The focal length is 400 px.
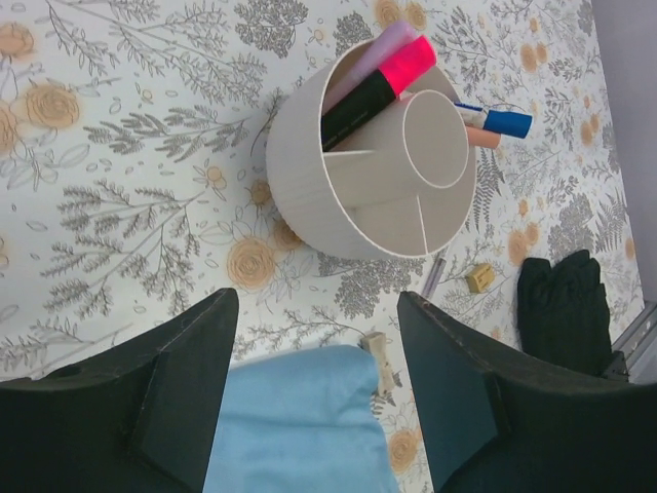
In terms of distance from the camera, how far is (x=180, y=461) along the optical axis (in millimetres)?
93

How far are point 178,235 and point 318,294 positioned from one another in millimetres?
124

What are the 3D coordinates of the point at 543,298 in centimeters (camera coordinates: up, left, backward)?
(-5.9, -27.6, -49.4)

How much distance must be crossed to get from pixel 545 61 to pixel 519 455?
26.06 inches

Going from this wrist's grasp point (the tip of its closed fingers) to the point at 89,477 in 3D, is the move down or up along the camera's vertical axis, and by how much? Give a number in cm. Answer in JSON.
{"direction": "down", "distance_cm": 1.7}

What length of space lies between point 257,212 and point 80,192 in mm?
119

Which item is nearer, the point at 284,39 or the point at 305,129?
the point at 305,129

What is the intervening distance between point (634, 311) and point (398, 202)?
68.1 centimetres

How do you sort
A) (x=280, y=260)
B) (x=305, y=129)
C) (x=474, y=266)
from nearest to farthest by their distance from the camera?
(x=305, y=129), (x=280, y=260), (x=474, y=266)

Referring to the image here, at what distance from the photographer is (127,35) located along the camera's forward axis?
26.4 cm

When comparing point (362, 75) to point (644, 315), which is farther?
point (644, 315)

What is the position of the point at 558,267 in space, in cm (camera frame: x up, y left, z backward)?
(-2.4, -32.6, -54.6)

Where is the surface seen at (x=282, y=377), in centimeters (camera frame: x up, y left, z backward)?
(-9.1, 2.7, -28.9)

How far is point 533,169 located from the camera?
1.771 ft

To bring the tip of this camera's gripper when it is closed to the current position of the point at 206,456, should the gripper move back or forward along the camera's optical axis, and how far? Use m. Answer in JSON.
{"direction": "back", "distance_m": 0.035}

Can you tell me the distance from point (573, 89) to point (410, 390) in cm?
53.9

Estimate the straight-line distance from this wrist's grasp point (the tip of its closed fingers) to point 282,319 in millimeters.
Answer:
176

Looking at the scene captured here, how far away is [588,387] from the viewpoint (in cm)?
6.2

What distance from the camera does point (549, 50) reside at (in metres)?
0.579

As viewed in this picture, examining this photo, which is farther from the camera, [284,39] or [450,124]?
[284,39]

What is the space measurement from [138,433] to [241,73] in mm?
292

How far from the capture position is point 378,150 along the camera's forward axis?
0.252 meters

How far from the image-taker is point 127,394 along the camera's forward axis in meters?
0.068

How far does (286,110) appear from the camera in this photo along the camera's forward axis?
0.893 feet

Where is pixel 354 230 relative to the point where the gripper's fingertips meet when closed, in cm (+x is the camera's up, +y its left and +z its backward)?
(3.0, -2.2, -9.4)

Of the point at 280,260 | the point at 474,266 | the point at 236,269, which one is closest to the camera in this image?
the point at 236,269

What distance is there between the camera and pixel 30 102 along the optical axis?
9.17 inches
